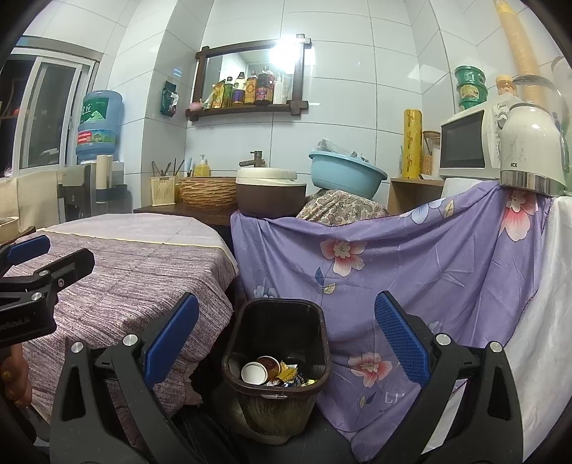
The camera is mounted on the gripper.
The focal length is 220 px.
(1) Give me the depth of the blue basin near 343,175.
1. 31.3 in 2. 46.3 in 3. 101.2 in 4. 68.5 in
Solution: 1.
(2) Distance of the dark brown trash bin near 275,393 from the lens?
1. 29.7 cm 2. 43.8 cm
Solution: 1.
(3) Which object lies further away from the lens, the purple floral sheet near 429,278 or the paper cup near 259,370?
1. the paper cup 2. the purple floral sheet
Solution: 1.
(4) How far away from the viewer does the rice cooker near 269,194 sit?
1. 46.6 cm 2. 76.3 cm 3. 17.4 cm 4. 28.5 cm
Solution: 2.
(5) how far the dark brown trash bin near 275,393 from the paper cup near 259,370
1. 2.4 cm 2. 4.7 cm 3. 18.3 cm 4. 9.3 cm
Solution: 3.
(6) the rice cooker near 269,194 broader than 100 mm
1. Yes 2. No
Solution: 1.
